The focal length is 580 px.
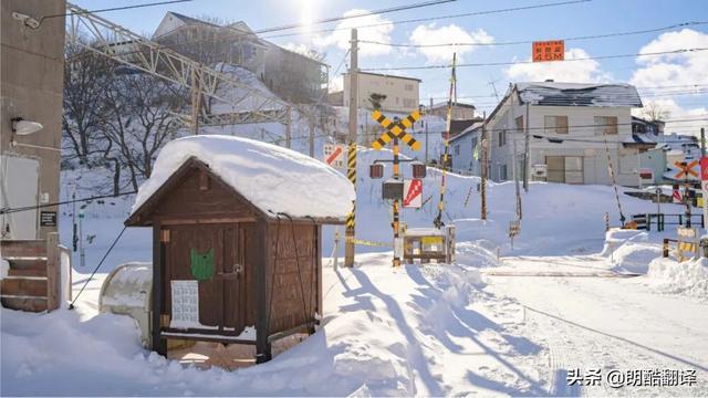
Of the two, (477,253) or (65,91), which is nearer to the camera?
(477,253)

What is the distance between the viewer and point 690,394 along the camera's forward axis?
5781 mm

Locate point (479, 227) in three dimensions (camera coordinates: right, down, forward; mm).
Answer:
(6804, 1529, 31406)

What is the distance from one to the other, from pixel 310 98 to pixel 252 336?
169ft

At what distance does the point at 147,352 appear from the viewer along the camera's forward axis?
7.12m

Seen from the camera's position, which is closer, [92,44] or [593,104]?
[92,44]

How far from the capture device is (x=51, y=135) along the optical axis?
13062 millimetres

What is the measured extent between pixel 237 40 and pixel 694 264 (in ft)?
142

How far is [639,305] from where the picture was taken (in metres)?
11.5

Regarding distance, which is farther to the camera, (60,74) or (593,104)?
(593,104)

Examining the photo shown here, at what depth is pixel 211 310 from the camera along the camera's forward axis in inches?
269

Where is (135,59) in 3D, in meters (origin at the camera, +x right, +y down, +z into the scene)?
(-14.43, -9.24, 38.28)

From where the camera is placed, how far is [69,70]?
38.7 meters

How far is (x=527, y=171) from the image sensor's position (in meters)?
37.8

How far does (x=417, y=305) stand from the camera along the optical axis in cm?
962

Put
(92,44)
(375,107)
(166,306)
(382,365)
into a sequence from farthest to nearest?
(92,44)
(375,107)
(166,306)
(382,365)

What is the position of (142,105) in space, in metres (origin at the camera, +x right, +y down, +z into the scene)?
(-14.98, -6.61, 40.97)

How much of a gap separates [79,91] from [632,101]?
38832mm

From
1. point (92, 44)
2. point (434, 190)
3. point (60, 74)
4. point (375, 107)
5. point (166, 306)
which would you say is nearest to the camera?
point (166, 306)

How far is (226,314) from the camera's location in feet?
22.3

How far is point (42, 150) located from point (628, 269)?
17.4m

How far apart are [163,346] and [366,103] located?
65.6 m

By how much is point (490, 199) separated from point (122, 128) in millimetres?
25024
